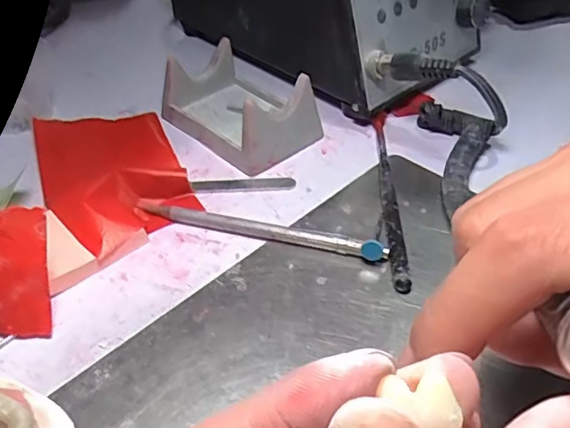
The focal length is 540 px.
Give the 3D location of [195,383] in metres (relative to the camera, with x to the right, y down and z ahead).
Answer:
(-0.037, 0.071, 0.227)

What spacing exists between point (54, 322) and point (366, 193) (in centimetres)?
18.2

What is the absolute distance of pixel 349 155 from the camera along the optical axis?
1.157 feet

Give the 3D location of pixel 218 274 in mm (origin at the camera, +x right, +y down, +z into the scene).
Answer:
(-34, 31, 275)

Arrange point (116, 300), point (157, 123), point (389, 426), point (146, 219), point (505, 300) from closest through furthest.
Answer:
1. point (389, 426)
2. point (505, 300)
3. point (116, 300)
4. point (146, 219)
5. point (157, 123)

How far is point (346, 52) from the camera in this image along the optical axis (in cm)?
35.0

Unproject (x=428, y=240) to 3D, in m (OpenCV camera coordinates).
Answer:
(0.077, 0.014, 0.290)

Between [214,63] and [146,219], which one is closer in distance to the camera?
[146,219]

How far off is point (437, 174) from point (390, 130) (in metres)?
0.054

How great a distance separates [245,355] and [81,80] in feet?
0.952

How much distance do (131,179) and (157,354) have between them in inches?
4.49

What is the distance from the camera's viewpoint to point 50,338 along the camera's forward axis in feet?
0.820

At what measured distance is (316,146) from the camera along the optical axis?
35.6 cm

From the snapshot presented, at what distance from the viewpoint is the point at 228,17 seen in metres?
0.446

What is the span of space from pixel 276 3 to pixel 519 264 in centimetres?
33.3

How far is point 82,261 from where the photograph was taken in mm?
274

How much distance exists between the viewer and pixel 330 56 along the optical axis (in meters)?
0.367

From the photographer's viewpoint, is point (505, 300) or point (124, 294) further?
point (124, 294)

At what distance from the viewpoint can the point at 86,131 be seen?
1.220ft

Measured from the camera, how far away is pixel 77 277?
270mm

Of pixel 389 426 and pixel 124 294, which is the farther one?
pixel 124 294

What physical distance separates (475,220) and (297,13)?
11.20 inches

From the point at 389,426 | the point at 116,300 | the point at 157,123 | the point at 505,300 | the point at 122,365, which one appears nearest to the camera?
the point at 389,426
